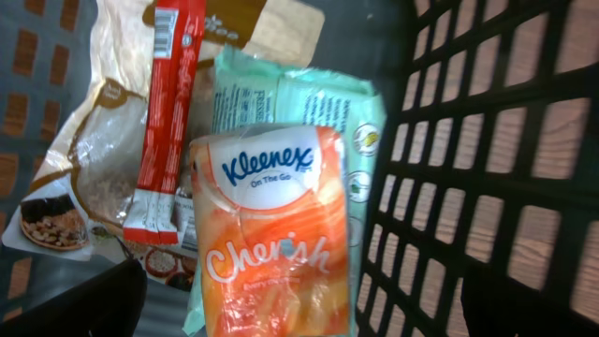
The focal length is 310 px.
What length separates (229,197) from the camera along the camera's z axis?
10.0cm

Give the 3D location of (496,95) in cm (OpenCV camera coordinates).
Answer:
(8.4, -3.1, 12.9)

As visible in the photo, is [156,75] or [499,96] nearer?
[499,96]

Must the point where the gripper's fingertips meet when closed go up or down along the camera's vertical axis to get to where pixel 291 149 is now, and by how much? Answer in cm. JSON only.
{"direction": "up", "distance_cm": 4.0}

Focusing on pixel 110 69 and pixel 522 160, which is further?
pixel 110 69

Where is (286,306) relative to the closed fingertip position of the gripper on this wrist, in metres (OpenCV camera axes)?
(-0.004, 0.015, 0.012)

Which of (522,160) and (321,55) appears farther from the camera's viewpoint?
(321,55)

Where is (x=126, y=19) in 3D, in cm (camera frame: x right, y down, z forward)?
(-12.0, -10.3, 20.7)

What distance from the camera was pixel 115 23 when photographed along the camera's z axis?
208 millimetres

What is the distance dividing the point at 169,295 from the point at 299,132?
0.195 m

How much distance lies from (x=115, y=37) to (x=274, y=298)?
0.683 feet

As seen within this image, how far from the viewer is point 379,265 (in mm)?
203

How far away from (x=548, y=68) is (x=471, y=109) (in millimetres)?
39

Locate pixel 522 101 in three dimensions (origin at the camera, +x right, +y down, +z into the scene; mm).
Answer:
(85, -26, 115)

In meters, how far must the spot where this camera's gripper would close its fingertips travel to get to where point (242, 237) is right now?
0.022

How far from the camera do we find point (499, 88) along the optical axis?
128 mm

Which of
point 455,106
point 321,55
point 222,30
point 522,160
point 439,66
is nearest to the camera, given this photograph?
point 522,160

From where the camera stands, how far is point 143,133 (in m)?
0.209

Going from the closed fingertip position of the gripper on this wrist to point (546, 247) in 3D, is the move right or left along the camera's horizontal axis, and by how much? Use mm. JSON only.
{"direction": "right", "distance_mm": 79}

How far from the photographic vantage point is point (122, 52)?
20.9 centimetres

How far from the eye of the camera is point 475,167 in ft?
0.437

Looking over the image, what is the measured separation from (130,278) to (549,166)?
0.135 metres

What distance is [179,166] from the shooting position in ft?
0.622

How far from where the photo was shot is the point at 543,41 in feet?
0.361

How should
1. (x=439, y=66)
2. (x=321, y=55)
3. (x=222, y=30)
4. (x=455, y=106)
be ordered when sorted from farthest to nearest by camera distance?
1. (x=321, y=55)
2. (x=222, y=30)
3. (x=439, y=66)
4. (x=455, y=106)

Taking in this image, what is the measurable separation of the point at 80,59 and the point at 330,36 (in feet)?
0.580
